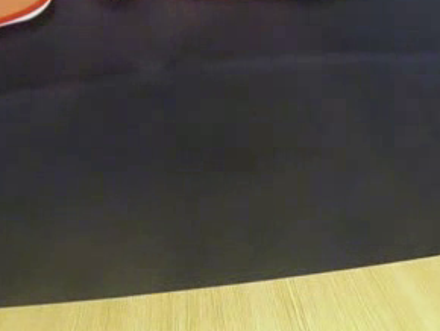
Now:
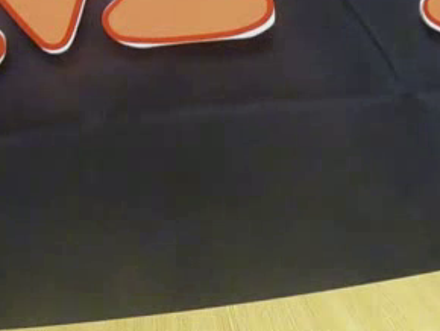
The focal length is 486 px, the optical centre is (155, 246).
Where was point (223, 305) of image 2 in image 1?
[283, 278]
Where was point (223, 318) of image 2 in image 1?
[284, 292]
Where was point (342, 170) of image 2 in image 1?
[417, 133]
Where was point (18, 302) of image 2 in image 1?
[62, 275]
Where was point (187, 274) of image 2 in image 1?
[248, 243]
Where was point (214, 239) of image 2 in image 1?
[279, 205]
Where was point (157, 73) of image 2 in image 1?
[220, 21]
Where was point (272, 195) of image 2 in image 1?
[343, 157]
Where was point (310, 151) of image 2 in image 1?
[385, 110]
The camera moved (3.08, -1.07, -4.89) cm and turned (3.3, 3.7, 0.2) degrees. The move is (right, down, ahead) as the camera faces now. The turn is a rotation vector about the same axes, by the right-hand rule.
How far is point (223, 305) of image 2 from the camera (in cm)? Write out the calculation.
Match in image 1: (283, 278)
Lens distortion: too large to triangulate
Depth by eye ≈ 64.8 cm
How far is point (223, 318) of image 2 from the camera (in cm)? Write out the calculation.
Match in image 1: (284, 292)
Lens distortion: too large to triangulate
Depth by eye ≈ 63.4 cm
